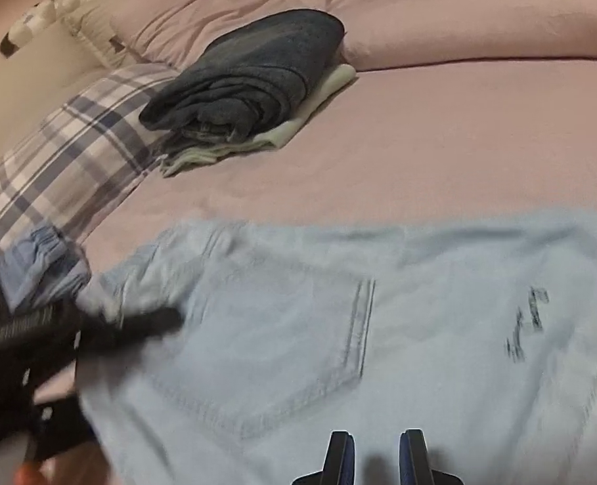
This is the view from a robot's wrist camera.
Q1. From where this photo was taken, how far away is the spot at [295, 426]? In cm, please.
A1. 13.3

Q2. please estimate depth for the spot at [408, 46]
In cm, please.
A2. 41.3

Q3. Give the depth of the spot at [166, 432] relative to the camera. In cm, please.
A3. 15.4

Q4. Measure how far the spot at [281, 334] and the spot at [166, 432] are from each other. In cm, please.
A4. 6.6

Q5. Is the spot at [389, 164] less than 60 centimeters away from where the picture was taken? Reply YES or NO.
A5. YES.

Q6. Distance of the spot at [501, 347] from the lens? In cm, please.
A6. 11.8

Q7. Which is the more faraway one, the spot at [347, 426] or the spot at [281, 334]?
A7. spot at [281, 334]

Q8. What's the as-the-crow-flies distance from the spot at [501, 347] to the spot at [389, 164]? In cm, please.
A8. 17.9

